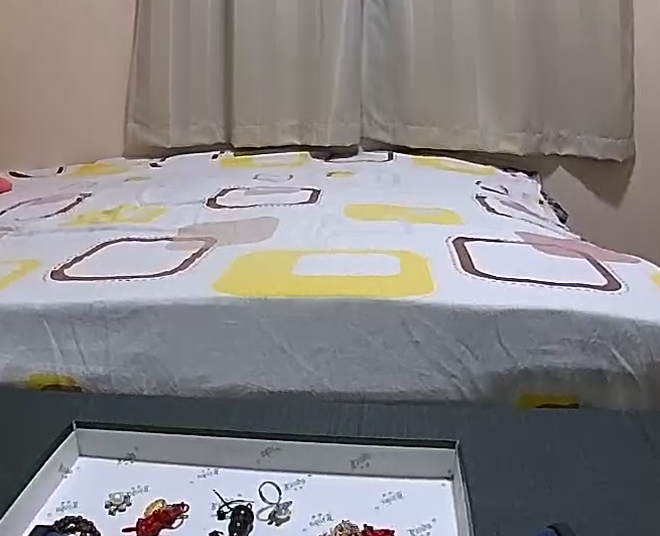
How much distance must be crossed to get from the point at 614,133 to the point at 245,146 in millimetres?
1220

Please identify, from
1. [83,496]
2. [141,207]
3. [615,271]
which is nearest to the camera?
[83,496]

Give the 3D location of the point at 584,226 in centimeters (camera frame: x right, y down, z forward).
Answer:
(88.5, -16.8, 204.3)

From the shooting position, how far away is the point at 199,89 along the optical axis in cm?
198.6

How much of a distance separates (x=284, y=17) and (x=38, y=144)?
1022 mm

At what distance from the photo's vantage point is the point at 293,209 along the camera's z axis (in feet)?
3.826

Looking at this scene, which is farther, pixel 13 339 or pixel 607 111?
pixel 607 111

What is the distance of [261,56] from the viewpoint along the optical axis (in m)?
1.907

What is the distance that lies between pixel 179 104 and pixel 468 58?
940 mm

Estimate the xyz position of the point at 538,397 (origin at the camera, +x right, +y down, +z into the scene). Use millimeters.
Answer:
(230, 136, 644)

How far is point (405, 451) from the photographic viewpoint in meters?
0.466

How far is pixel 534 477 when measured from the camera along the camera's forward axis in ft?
1.596

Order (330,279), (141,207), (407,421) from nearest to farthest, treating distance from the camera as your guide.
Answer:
(407,421) → (330,279) → (141,207)

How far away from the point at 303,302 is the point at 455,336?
166mm

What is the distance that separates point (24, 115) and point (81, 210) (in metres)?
1.099

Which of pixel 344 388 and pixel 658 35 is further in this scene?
pixel 658 35

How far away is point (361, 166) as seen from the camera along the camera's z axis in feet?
5.797

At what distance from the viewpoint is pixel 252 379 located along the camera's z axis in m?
0.669

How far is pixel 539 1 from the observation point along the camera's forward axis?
5.879ft

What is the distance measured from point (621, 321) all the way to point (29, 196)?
1477mm

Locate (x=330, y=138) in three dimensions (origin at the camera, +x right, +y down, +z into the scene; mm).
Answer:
(2, -413, 1951)

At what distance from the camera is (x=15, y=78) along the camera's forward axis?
81.07 inches

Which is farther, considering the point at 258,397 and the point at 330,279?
the point at 330,279
